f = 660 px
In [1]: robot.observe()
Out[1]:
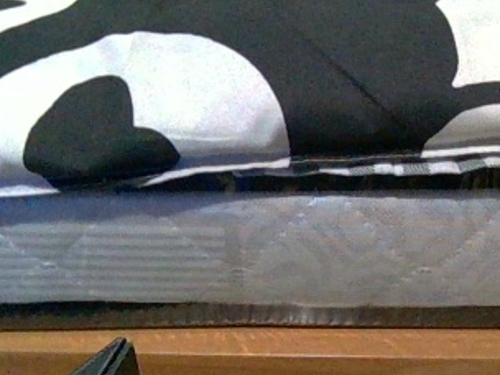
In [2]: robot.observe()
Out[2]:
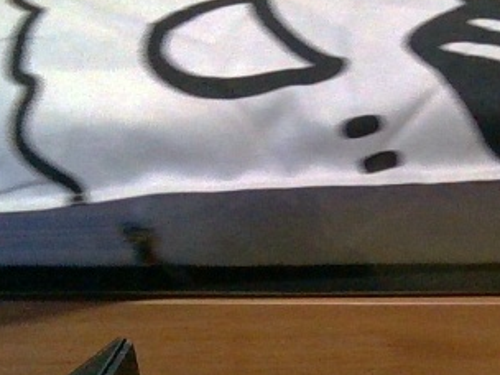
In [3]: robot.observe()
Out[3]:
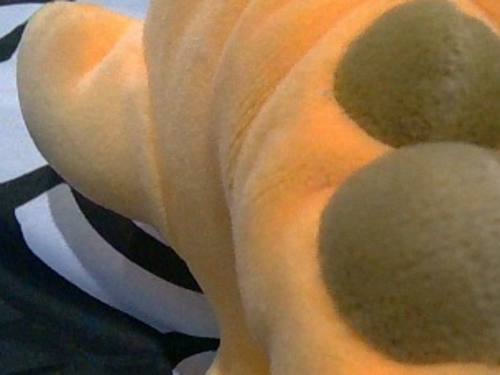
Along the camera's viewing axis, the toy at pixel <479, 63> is 6.0 cm out.
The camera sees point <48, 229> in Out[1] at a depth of 24.7 cm.
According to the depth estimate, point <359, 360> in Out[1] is 23.9 cm from the camera.
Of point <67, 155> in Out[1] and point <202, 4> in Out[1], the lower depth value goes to point <67, 155> in Out[1].
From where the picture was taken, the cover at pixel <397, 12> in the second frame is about 24.0 cm away.
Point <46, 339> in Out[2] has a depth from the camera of 25.0 cm.
